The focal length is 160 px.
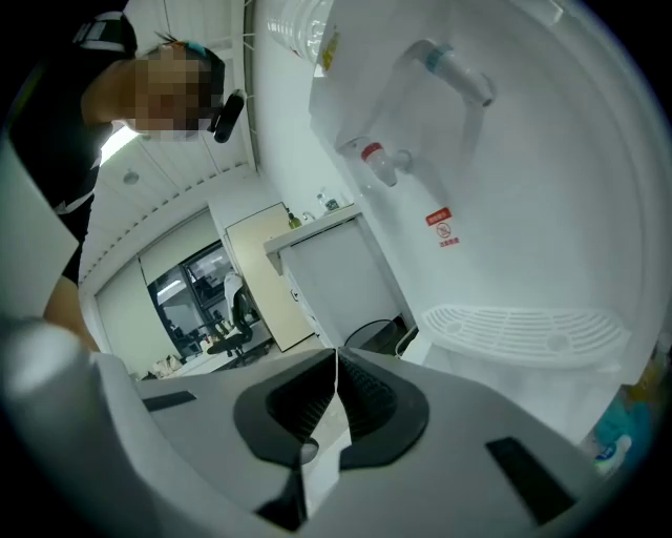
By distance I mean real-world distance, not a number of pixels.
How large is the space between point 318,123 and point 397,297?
0.776 m

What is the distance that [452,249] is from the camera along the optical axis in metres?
0.161

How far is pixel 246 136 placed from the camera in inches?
63.52

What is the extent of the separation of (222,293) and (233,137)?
2.449 meters

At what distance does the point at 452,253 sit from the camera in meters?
0.163

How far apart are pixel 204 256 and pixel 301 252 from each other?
2.592 meters

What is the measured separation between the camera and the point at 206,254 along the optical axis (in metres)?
2.204

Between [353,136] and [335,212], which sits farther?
[335,212]

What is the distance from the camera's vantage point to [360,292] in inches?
28.78

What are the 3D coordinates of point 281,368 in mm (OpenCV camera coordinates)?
(-29, 52, 73)

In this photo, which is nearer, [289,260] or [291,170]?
[289,260]

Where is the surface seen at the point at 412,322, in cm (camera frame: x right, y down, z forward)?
(39.5, 28.4, 76.7)

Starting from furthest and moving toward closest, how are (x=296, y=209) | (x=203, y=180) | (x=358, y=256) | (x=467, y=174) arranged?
(x=203, y=180), (x=296, y=209), (x=358, y=256), (x=467, y=174)

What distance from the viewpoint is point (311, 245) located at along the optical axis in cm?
67.7

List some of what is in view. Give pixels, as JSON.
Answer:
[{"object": "drip tray", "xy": [524, 325]}]

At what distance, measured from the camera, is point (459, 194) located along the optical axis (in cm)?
12.6

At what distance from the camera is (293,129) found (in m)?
0.901

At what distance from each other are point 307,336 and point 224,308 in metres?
1.642
